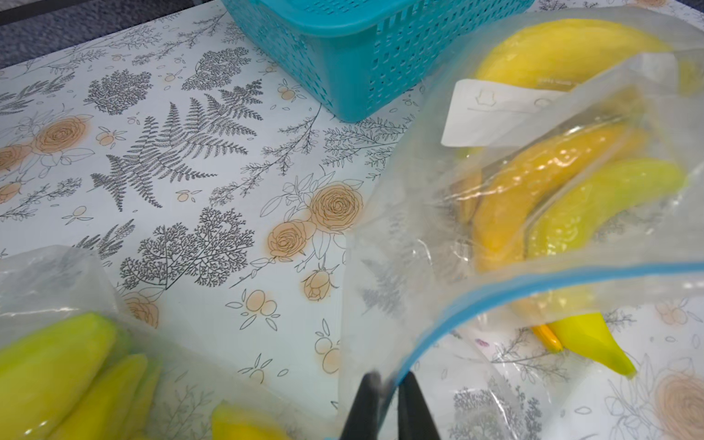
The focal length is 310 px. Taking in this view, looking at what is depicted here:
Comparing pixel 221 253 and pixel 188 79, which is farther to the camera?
pixel 188 79

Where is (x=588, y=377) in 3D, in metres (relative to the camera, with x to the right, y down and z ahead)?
(0.133, 0.083, 0.164)

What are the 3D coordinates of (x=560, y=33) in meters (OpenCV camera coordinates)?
(0.127, -0.106, 0.173)

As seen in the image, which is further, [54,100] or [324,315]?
[54,100]

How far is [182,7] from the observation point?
0.414 metres

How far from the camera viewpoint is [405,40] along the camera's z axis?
0.219 m

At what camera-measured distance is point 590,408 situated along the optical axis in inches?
6.20

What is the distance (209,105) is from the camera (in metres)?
0.299

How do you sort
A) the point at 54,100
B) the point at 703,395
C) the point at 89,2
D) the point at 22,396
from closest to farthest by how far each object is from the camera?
1. the point at 22,396
2. the point at 703,395
3. the point at 54,100
4. the point at 89,2

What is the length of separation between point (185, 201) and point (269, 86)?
0.427ft

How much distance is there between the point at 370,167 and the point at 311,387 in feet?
0.491

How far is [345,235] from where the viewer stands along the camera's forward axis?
8.73 inches

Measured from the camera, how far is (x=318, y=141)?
266mm

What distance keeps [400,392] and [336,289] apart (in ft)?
0.394

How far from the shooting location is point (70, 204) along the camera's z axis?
25.5 cm

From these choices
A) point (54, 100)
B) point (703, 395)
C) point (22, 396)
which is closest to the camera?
point (22, 396)

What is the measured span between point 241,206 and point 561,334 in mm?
223

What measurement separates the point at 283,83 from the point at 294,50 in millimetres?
73

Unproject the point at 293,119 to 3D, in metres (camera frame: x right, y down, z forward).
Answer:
(-0.051, -0.084, 0.282)

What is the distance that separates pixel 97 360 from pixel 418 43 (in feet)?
0.837

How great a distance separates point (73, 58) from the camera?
346 millimetres

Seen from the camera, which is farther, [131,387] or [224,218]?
[224,218]

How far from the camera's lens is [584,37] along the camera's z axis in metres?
0.170
